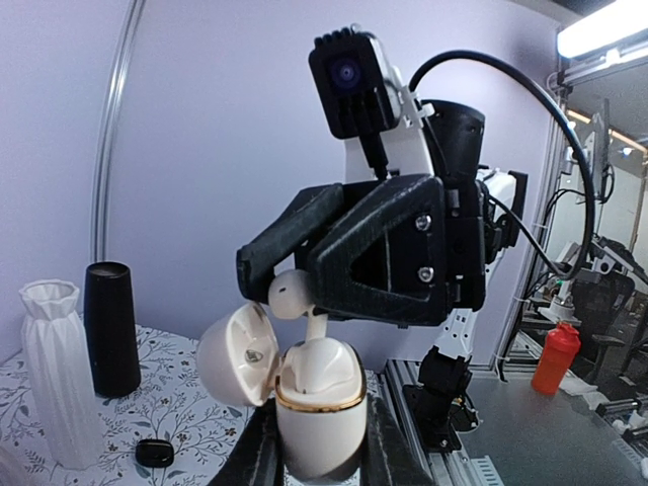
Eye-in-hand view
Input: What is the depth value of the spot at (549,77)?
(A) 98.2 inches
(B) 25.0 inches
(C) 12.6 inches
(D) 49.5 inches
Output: (B)
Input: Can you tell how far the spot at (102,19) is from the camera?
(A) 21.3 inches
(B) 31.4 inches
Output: (A)
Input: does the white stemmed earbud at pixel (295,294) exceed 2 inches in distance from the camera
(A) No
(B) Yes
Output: (B)
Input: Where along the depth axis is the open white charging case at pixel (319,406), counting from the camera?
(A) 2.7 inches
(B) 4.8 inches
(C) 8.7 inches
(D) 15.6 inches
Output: (A)
